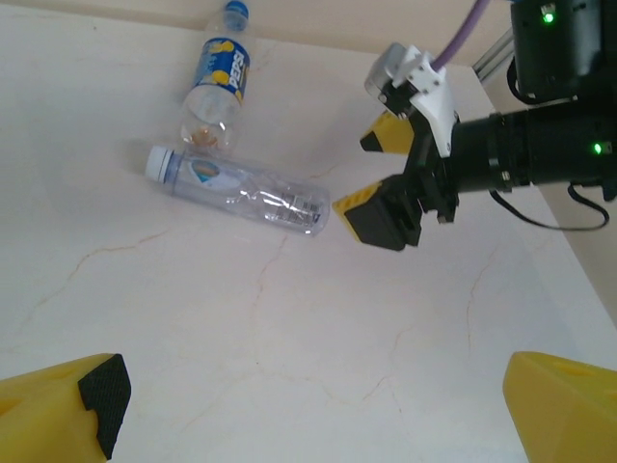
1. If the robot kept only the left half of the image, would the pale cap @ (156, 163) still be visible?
yes
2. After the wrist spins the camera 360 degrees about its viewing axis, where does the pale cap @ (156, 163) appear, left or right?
left
